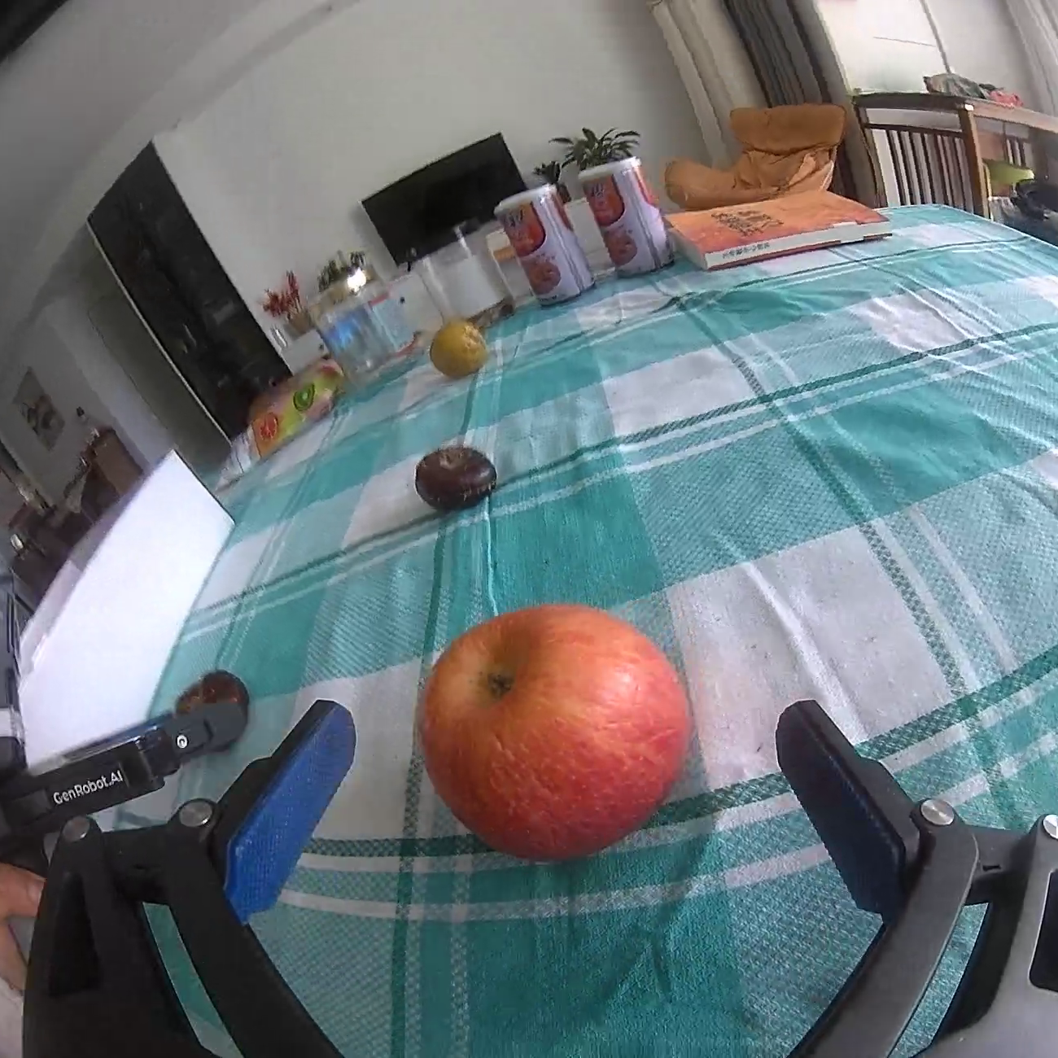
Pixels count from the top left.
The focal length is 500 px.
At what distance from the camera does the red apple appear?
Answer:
9.6 centimeters
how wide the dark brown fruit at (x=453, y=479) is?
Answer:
4.2 centimeters
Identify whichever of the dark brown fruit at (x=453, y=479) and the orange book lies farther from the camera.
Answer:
the orange book
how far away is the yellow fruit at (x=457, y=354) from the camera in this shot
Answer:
38.0 centimeters
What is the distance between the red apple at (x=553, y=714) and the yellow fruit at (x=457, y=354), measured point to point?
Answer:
35.6 centimeters
